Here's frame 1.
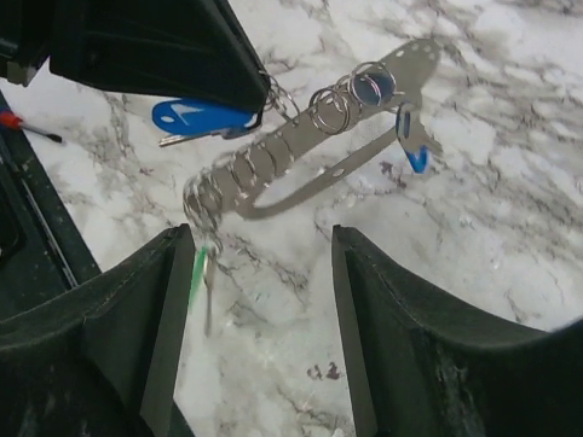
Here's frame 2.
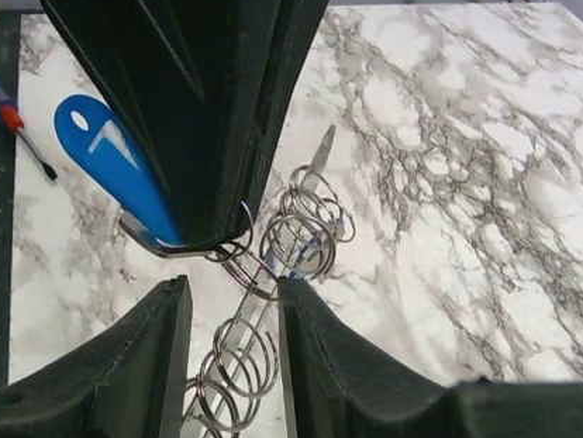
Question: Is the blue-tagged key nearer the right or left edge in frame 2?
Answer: left

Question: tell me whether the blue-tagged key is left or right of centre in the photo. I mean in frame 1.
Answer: left

